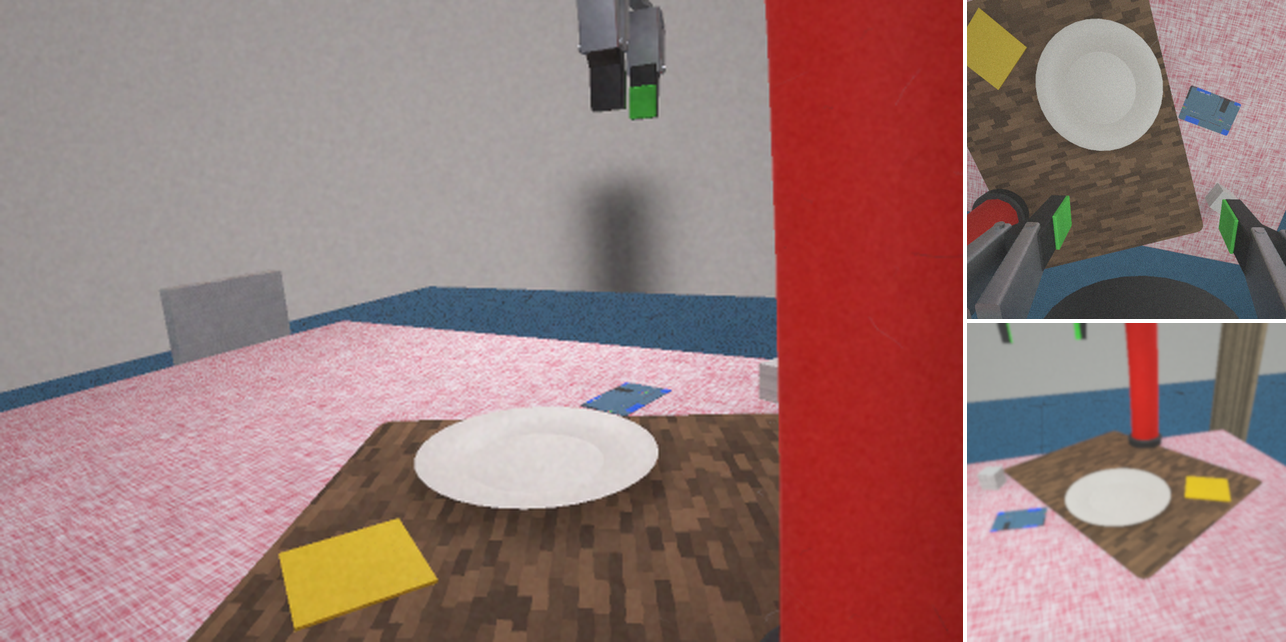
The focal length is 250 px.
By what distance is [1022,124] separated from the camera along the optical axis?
1.381ft

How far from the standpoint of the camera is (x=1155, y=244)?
47.1 cm

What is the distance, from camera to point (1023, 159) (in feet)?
1.438

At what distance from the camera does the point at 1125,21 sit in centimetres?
36.5

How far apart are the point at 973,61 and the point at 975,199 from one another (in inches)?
9.10

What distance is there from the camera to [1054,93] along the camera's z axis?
393mm

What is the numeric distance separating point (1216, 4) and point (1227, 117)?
161 millimetres

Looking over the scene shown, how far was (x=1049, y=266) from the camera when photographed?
1.637 feet

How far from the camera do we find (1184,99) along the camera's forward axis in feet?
1.284

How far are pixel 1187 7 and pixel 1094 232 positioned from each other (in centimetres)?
39.5

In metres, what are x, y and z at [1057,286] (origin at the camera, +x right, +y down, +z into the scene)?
(-0.380, 0.699, 1.439)

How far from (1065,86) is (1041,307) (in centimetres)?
150.2

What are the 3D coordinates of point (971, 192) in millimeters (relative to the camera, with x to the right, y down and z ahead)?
(-267, 57, 464)

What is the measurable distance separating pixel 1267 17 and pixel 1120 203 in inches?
14.40

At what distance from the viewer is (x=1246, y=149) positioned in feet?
1.334

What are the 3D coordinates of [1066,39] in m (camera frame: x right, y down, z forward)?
(-0.083, -0.170, 0.367)

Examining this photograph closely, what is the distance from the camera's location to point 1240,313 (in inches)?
55.77
